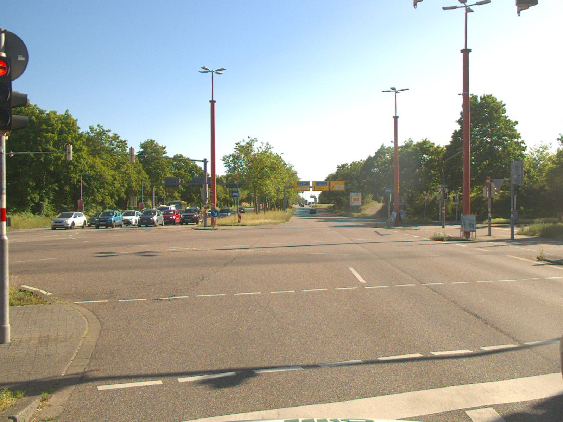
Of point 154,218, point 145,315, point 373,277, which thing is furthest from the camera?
point 154,218

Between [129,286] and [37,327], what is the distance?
4157mm

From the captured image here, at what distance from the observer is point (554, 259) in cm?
1733

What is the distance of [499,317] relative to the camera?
27.4ft

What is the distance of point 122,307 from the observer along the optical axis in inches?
365

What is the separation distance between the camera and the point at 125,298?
405 inches

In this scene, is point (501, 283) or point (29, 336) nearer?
point (29, 336)

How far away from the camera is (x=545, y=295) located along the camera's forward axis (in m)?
10.5

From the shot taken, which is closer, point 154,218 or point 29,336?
point 29,336

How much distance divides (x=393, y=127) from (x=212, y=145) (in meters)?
18.2

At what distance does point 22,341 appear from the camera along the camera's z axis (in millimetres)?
6714

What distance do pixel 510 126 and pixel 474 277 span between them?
57.4 metres

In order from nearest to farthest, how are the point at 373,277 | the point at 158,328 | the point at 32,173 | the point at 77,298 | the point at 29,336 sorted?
the point at 29,336 → the point at 158,328 → the point at 77,298 → the point at 373,277 → the point at 32,173

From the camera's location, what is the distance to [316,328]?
7.56 meters

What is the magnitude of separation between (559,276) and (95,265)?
472 inches

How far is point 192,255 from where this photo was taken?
18998 millimetres

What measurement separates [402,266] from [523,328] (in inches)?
317

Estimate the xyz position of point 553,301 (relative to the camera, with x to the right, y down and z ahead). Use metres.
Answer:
(4.76, 1.52, 9.81)

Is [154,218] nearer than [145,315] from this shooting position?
No

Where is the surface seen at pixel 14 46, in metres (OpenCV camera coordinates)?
(-3.17, -1.86, 6.85)

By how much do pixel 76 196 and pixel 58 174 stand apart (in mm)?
13686

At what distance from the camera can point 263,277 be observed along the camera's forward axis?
12938mm

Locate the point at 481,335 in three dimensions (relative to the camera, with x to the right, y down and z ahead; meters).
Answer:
(2.52, 1.50, 7.07)
